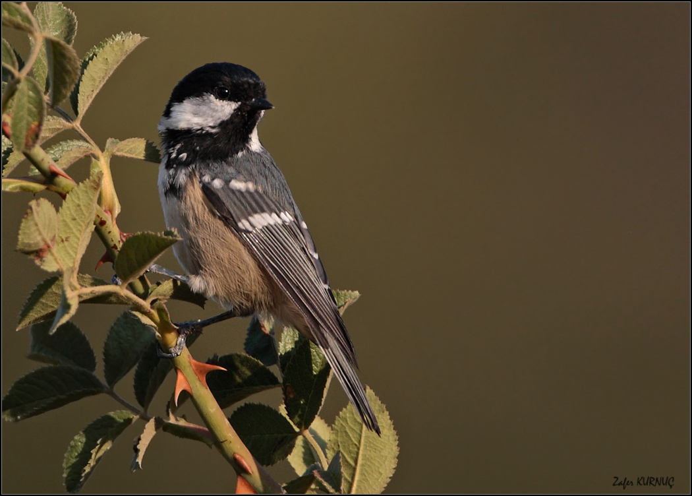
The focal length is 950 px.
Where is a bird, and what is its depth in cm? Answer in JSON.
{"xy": [246, 217], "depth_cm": 24.3}
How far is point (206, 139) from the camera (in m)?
0.25
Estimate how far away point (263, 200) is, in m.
0.25
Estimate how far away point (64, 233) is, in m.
0.16
